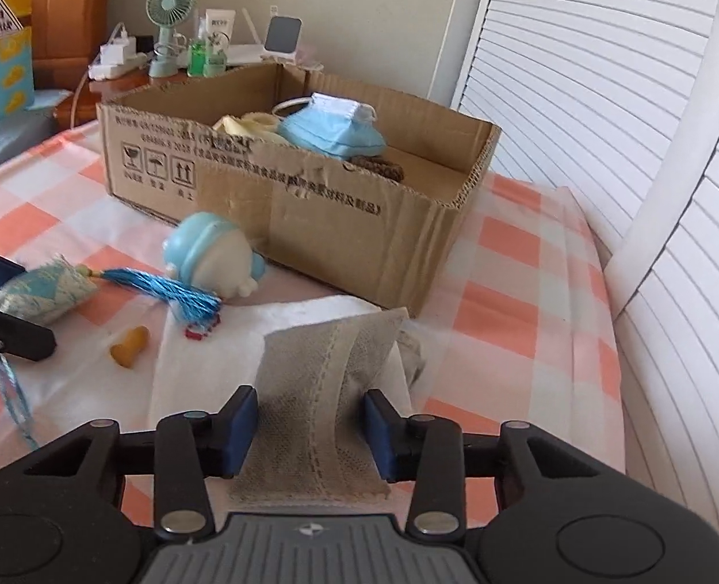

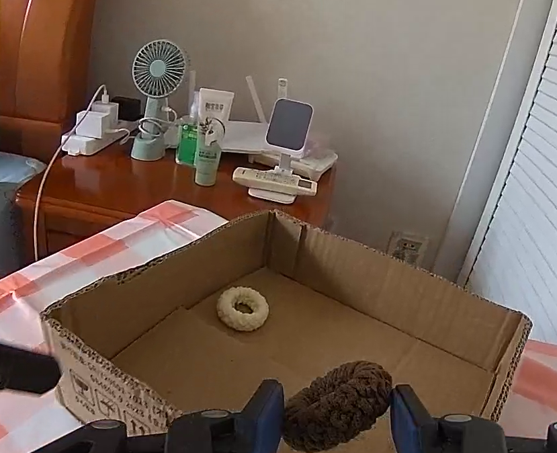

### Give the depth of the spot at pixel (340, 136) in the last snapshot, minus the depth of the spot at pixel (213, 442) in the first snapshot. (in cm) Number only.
94.5

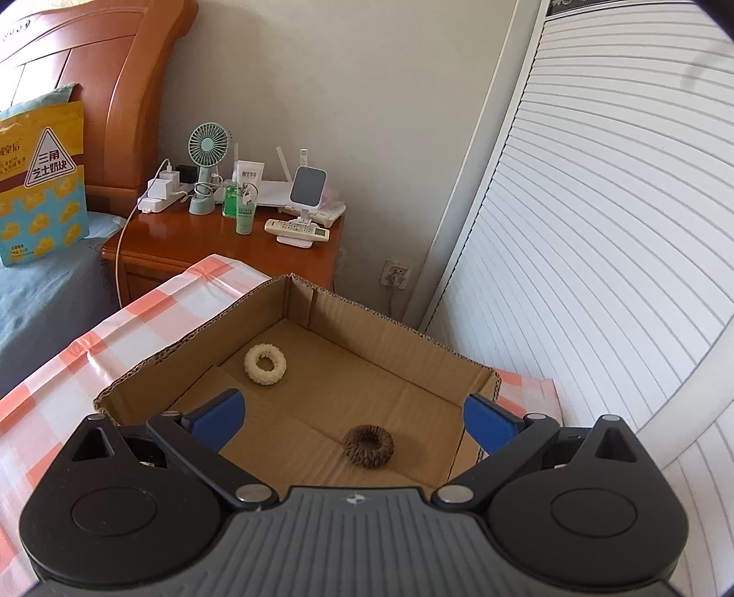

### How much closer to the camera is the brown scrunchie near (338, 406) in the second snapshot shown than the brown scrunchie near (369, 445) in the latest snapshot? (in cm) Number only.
14.6

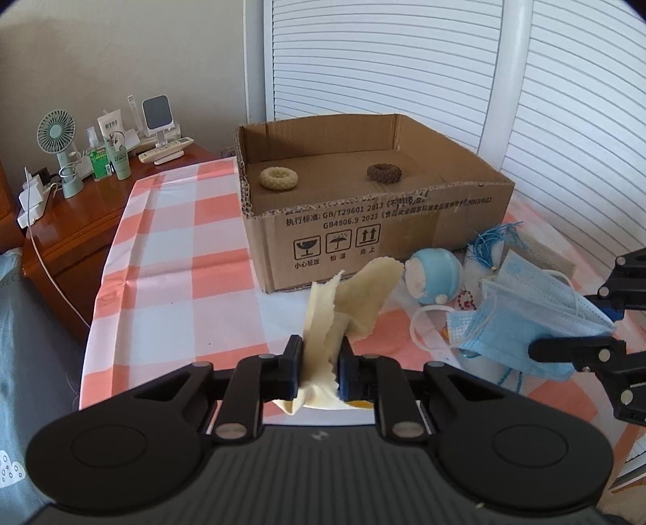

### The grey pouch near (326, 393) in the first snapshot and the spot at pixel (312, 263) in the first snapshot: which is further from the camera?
spot at pixel (312, 263) in the first snapshot

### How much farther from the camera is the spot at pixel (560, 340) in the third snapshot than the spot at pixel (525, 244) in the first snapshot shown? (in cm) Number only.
8.7

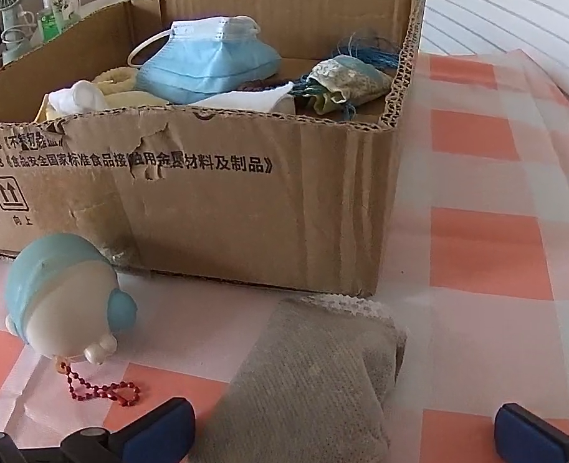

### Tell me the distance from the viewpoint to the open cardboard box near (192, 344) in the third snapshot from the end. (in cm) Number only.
27.1

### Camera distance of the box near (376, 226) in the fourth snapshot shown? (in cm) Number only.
22.6

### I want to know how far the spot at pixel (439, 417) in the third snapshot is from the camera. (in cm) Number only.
33.6

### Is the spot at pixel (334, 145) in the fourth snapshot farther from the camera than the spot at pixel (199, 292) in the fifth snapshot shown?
Yes.

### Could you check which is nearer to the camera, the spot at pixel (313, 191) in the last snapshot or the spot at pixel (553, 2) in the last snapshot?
spot at pixel (313, 191) in the last snapshot

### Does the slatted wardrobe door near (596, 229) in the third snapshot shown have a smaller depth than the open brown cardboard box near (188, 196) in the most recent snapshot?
No.

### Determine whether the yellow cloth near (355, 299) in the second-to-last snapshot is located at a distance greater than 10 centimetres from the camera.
Yes.

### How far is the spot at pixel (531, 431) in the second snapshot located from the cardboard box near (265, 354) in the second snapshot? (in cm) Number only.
22.2

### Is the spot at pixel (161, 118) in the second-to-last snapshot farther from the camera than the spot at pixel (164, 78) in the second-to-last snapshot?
No.

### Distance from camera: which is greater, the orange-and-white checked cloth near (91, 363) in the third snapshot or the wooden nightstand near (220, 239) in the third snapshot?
wooden nightstand

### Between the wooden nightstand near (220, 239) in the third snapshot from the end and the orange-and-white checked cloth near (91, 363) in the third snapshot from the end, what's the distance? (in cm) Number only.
41.5

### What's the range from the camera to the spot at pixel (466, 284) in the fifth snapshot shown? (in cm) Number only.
18.4

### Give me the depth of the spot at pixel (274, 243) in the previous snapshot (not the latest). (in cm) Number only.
20.8

